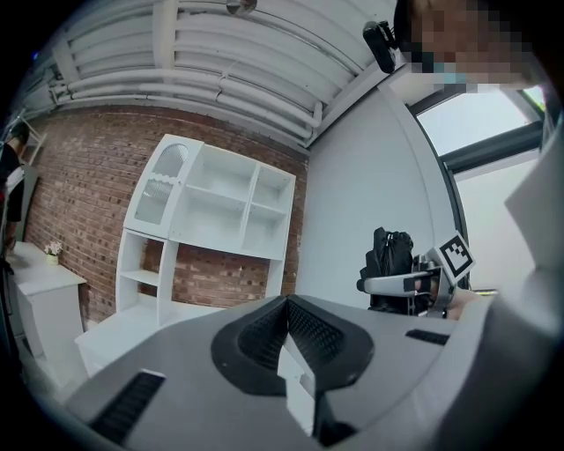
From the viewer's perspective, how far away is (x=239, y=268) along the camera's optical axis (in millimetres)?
1015

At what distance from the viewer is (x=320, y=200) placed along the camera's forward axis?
115.8 centimetres

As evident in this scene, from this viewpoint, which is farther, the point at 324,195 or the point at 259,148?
the point at 259,148

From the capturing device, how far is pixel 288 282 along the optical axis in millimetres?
1177

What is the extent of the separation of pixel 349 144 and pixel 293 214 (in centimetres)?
81.4

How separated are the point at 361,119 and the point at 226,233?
1.432 m

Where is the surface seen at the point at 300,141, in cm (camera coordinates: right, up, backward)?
(18.9, 94.3, -131.2)

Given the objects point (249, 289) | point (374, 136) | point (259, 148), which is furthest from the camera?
point (259, 148)

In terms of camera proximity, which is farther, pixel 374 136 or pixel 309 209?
pixel 309 209

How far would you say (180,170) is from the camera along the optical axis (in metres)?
0.638

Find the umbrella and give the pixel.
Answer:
(391, 256)

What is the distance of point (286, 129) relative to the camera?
123.5cm

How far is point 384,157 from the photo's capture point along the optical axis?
635mm

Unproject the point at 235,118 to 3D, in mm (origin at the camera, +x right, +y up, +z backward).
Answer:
(-513, 1158, -1142)

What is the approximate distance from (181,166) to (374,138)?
1.271m

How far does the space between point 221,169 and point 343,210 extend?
99.6 centimetres

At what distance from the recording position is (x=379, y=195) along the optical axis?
648mm

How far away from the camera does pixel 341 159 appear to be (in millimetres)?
1000
